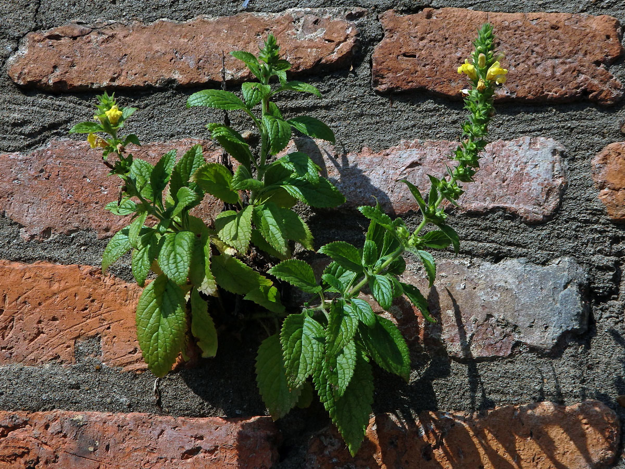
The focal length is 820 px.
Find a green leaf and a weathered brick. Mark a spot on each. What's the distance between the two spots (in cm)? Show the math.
Green leaf: at (349, 403), depth ≈ 46.4 cm
Weathered brick: at (177, 50), depth ≈ 53.4 cm
Offset in the image plane ≈ 24.2 cm
Depth offset = 53.4 − 46.4 = 7.0 cm
Total distance = √(offset in the image plane² + depth offset²) = √(24.2² + 7.0²) = 25.2 cm
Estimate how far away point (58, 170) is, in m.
0.529
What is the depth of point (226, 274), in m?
0.481
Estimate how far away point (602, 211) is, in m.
0.495
